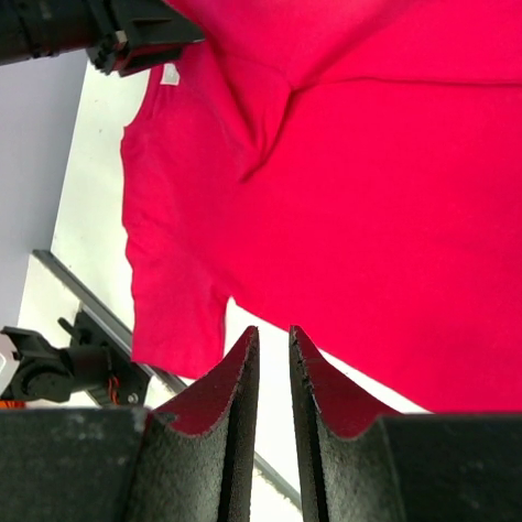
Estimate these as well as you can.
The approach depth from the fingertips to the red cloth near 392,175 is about 206 mm.
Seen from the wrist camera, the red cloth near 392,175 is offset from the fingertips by 94 mm right.
